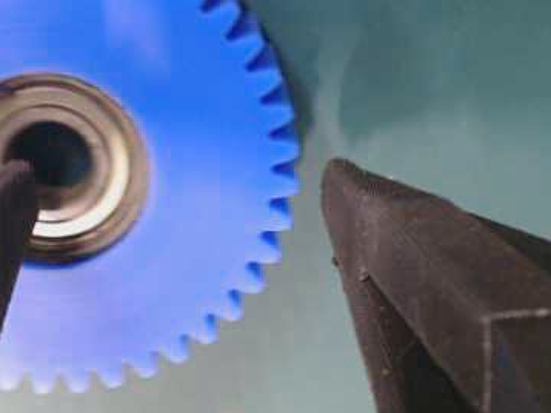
Operator: When you look at this photo, can you tell me which of the two, the surface at 239,22 or the surface at 13,395, is positioned farther away from the camera that took it?
Robot: surface at 13,395
Operator: Work out how far the surface at 14,367 is from the camera's viewpoint. Use mm.
Robot: 176
Operator: which is deeper the surface at 40,91 or the surface at 279,295
Robot: surface at 279,295
Operator: Let me check the distance from the surface at 279,295 to the surface at 16,151. Use mm.
Robot: 58
Operator: How far is the surface at 296,105 from where the picture was taken? Use mm.
Robot: 180
Operator: Need depth of the surface at 16,151 from the camera. Use mm.
Robot: 172
